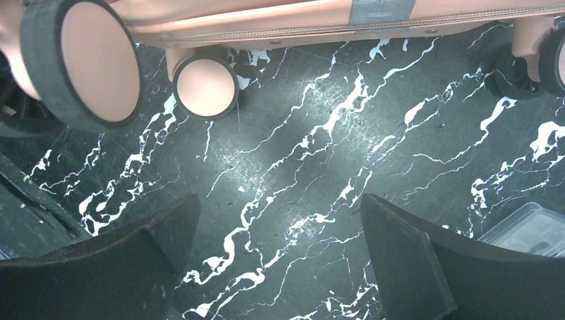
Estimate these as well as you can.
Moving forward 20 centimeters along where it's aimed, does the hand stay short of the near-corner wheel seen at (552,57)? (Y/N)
N.

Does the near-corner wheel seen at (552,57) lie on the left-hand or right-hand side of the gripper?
From what I can see, right.

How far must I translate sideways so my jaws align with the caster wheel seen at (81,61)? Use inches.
2.8 inches to the left, roughly.

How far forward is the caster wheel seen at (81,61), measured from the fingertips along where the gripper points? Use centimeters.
1.4 centimeters from the fingertips.

